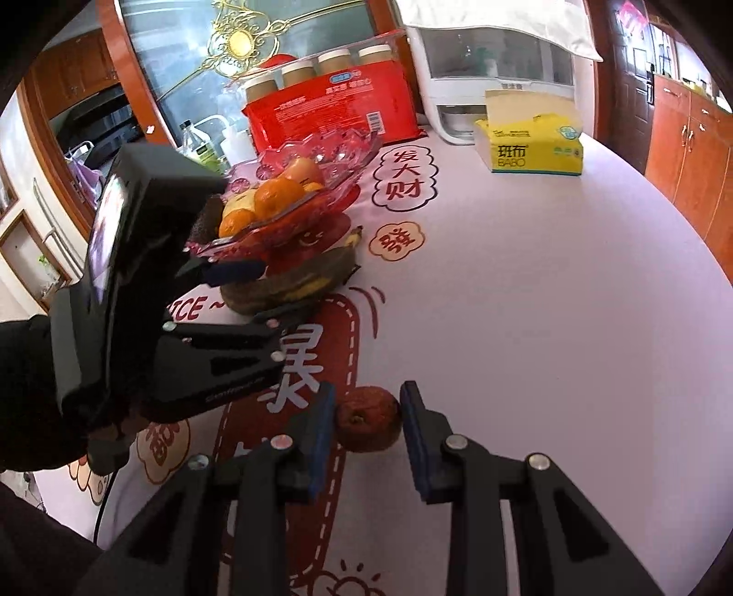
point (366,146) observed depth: 26.6 centimeters
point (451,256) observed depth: 21.3 centimeters
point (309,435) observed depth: 8.5 centimeters
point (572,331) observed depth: 14.7 centimeters
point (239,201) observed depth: 24.8 centimeters
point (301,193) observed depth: 20.6 centimeters
